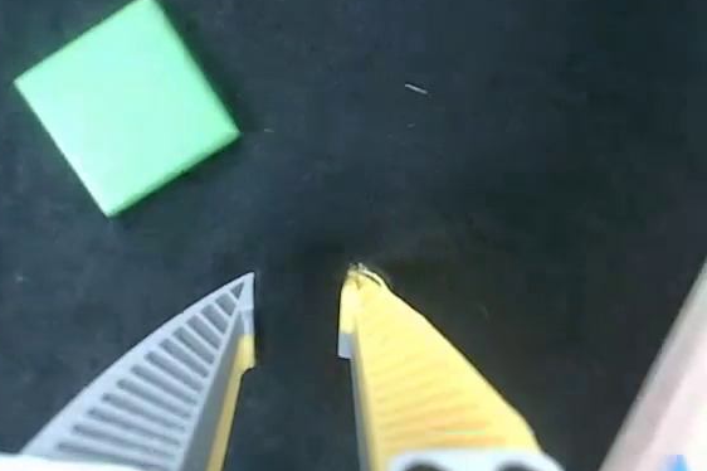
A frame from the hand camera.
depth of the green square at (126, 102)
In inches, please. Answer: about 4.7in
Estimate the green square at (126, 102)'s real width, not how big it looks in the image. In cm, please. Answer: about 3.5cm
